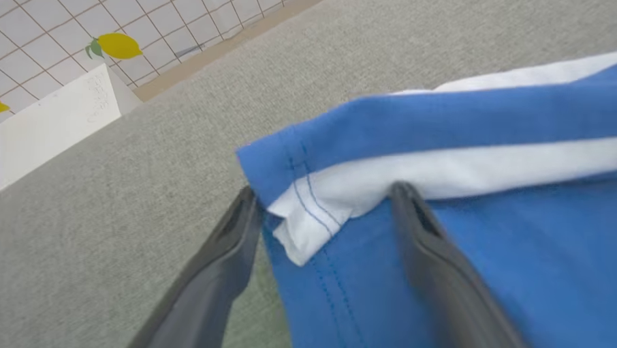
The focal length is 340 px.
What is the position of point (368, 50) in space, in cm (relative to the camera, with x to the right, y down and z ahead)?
(3.0, -6.3, 16.8)

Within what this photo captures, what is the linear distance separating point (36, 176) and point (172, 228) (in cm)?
10.2

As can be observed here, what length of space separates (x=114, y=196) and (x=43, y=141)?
1.680 feet

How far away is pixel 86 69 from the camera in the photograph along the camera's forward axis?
606 millimetres

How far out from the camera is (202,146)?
0.514ft

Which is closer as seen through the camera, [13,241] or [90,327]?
[90,327]

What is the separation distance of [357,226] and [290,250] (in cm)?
2.3

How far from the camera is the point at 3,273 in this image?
0.471 feet

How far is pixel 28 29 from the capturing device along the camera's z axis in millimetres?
523

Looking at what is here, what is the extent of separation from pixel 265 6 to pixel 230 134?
614 millimetres

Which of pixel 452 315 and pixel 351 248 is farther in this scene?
pixel 351 248

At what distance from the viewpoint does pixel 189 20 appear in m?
0.631

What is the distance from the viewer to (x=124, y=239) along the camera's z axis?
13.8cm

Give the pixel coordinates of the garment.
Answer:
(560, 265)

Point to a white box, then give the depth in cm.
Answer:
[56, 123], 55.3 cm

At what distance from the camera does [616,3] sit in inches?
5.84

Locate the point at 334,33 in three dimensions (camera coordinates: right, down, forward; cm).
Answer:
(1.4, -7.7, 18.2)

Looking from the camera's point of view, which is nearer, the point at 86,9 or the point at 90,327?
the point at 90,327

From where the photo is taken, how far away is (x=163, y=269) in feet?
0.411
